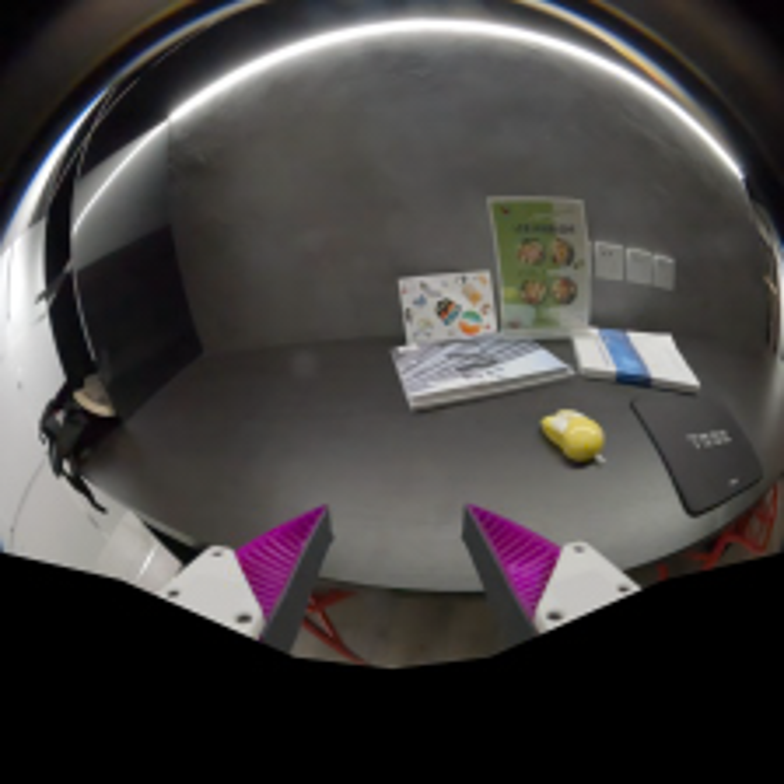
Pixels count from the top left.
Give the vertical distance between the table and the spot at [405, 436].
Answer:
0 mm.
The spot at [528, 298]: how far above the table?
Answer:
103 mm.
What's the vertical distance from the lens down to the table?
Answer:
269 mm.
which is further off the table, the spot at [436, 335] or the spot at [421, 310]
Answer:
The spot at [421, 310].
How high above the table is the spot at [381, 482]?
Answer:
0 mm.
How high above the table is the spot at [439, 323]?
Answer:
45 mm.
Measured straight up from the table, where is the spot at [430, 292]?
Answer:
113 mm.
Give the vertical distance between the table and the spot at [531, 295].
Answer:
110 mm.
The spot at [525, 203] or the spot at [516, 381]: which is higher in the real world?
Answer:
The spot at [525, 203].
